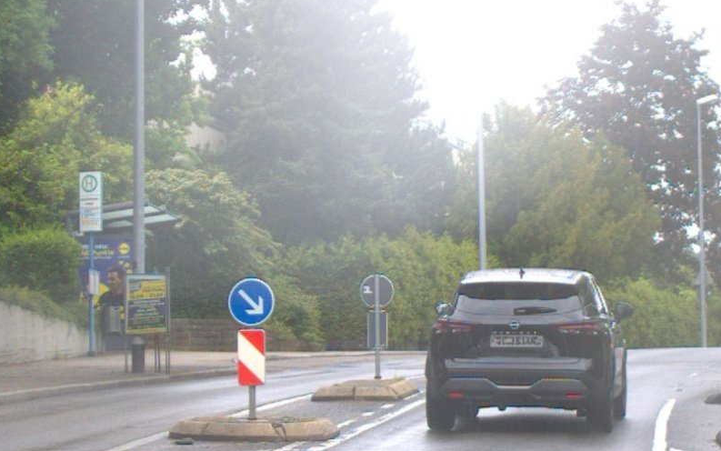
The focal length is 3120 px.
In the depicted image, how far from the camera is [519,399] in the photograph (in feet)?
97.0

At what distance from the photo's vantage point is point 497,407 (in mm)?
29755

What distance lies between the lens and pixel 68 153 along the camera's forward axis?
61859 millimetres

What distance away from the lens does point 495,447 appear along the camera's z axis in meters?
28.4

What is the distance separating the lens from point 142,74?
54.4 m

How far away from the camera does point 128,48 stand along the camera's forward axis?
167 ft

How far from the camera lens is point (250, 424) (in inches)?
1118

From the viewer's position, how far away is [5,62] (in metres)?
50.3

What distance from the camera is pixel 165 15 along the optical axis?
52752 millimetres
